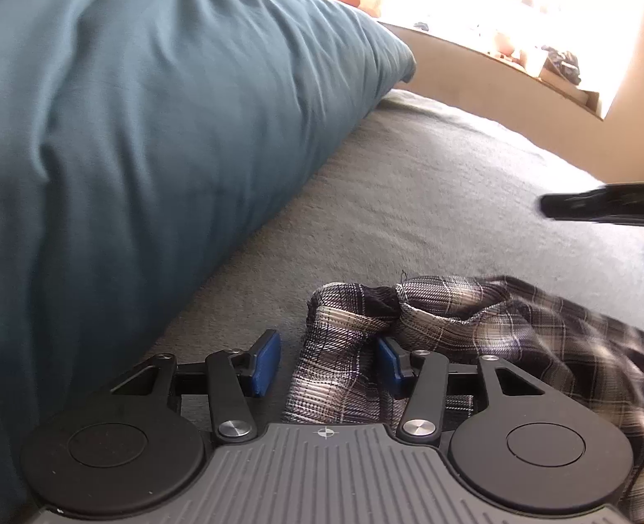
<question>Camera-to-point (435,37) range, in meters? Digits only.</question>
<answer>0.809</answer>
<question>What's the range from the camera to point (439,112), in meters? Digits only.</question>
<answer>0.433</answer>
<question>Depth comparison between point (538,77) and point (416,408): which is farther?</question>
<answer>point (538,77)</answer>
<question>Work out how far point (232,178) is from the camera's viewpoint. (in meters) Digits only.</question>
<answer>0.150</answer>
